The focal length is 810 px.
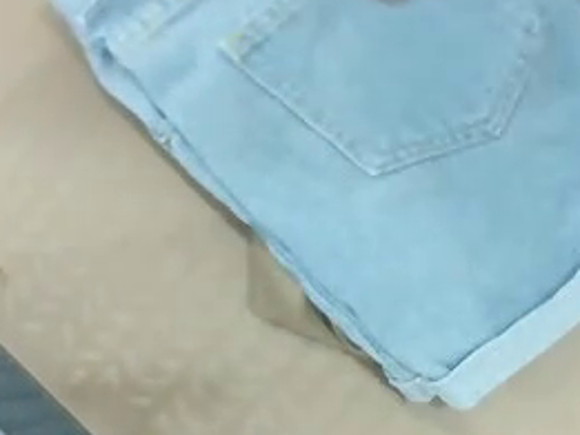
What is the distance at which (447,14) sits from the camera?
380 millimetres

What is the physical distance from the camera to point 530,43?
1.263 feet

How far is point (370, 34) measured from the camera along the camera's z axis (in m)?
0.372

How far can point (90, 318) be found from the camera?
40.5cm

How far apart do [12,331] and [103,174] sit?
9.6 cm

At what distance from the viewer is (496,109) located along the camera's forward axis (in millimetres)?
377

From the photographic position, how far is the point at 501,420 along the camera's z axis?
0.412 meters

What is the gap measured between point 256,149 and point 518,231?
0.130m

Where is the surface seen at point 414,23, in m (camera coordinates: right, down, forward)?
(0.060, -0.093, 0.377)

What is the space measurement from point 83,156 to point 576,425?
303 mm

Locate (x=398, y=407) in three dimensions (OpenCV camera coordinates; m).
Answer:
(0.058, 0.098, 0.409)

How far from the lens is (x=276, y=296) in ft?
1.345

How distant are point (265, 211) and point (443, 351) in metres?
0.106

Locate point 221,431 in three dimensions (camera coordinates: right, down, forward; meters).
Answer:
(-0.035, 0.109, 0.403)

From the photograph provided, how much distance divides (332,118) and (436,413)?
16.4 centimetres

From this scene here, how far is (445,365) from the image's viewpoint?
0.373 m

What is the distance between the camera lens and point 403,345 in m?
0.374

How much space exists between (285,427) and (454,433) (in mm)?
90
